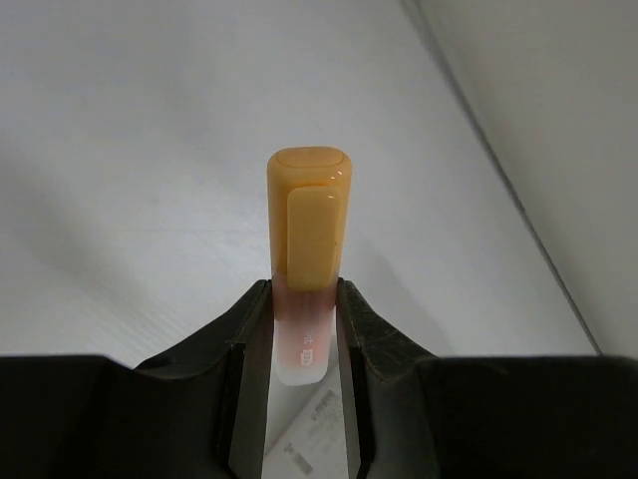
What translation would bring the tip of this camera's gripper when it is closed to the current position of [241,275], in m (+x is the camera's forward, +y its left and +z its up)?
(0.162, 0.058, -0.008)

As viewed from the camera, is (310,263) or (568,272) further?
(568,272)

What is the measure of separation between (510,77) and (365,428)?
1.425 ft

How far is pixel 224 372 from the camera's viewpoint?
0.070m

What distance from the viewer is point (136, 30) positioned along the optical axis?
0.852 ft

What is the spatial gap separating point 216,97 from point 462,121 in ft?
0.959

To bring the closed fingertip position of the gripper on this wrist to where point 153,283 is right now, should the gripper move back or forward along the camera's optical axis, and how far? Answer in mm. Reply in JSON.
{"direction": "forward", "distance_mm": 125}

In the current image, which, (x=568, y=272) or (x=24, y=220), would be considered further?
(x=568, y=272)

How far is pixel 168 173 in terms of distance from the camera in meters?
0.277

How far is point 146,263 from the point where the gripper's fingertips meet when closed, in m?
0.169

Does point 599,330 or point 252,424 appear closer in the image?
point 252,424

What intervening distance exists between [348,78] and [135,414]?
1.184 ft

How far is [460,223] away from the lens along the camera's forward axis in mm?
459

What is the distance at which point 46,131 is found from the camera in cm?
23.6

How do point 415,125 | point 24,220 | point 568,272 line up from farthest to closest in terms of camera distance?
point 568,272
point 415,125
point 24,220

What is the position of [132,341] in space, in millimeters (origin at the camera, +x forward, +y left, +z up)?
(269, 132, -67)

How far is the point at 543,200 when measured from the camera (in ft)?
1.646

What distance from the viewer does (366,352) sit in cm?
7.9

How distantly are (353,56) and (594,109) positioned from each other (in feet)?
0.780

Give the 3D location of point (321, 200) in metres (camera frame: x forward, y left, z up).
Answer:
(0.103, 0.000, 0.012)

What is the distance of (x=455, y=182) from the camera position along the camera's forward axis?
450mm

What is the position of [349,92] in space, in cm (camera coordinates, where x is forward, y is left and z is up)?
(35.9, -2.5, 14.1)

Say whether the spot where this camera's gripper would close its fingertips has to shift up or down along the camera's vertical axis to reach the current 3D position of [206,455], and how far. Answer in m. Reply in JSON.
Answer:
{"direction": "down", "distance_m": 0.020}

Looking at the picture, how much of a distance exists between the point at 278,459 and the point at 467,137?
0.392m

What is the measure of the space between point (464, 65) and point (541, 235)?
282 mm

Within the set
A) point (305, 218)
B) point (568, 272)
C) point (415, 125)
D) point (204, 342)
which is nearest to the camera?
point (204, 342)

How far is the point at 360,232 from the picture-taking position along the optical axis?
37.6 centimetres
